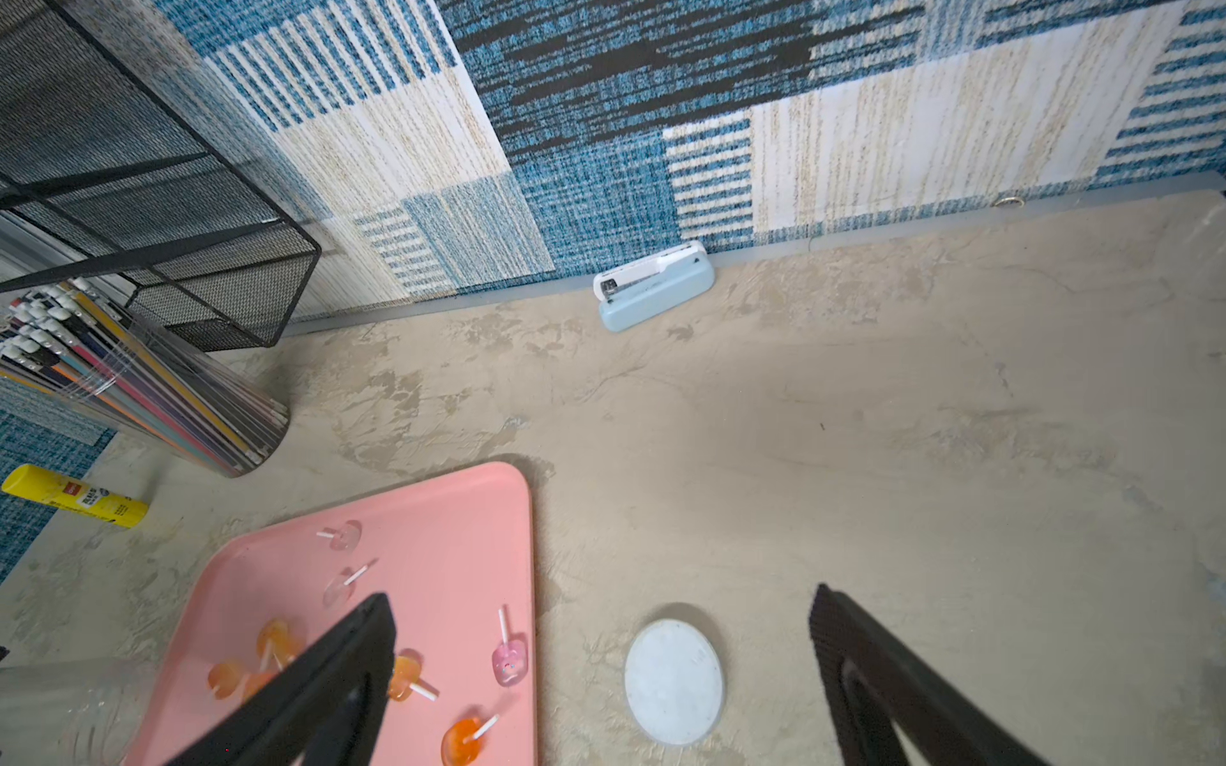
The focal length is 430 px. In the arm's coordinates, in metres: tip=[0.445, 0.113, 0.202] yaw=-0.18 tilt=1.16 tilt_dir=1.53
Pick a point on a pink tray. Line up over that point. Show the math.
Pink tray: at (449, 528)
Going straight down, the gripper lands at: (703, 698)
Error right in the picture ≈ -0.182 m
Error up in the picture ≈ 0.104 m
Picture right, in the arm's axes = (cos(yaw), sin(yaw)) = (cos(-0.18), sin(-0.18)) = (0.984, -0.179)
Picture up, in the arm's axes = (-sin(yaw), cos(yaw)) = (0.179, 0.984)
Move = error right · picture right + error up · picture up = -0.182 · (0.984, -0.179) + 0.104 · (0.179, 0.984) = (-0.160, 0.135) m
Target = tip + move = (0.445, 0.113) + (-0.160, 0.135) = (0.285, 0.248) m
Length of the move = √((-0.160)² + 0.135²) = 0.209 m
Lined up before the move (within 0.02 m)? 0.209 ≥ 0.02, so no
